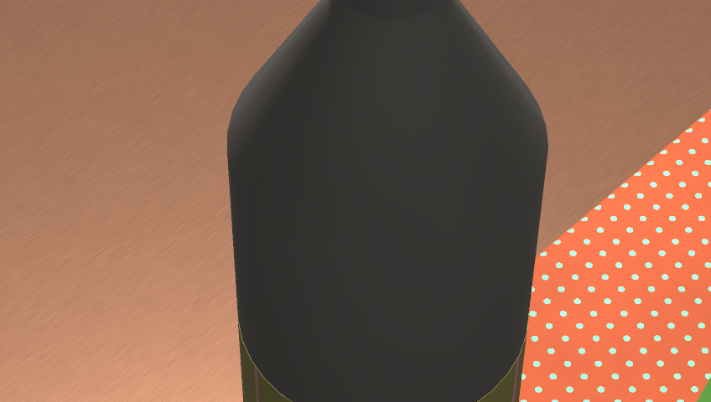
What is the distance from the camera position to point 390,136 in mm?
530

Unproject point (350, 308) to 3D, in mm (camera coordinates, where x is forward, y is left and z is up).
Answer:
(561, 1, -29)

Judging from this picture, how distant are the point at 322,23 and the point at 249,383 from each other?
0.146m

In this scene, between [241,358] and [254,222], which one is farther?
[241,358]

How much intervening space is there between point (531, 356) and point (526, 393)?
0.057ft

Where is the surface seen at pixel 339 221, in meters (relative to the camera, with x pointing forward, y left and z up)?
(0.542, 0.004, -0.005)

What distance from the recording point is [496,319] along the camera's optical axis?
585 millimetres

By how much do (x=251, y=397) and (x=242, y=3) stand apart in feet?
3.912

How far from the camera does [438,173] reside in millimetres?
537

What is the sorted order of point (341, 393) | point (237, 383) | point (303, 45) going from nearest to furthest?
point (303, 45) < point (341, 393) < point (237, 383)

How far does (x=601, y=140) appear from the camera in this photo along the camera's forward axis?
1709mm

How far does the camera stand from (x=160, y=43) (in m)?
1.775

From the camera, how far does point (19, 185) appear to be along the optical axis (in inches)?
65.98

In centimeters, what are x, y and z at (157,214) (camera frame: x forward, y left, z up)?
(165.8, 15.7, -1.1)

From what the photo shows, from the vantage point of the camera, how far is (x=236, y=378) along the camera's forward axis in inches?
61.40

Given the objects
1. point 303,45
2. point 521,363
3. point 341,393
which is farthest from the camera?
point 521,363

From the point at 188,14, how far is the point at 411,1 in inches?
51.21

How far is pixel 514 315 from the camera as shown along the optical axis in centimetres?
59.5

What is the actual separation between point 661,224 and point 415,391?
284mm

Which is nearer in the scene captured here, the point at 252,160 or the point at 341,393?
the point at 252,160

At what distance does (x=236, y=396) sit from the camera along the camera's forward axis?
1.549 meters

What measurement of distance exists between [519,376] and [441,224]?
0.109 m

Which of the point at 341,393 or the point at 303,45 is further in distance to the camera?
the point at 341,393
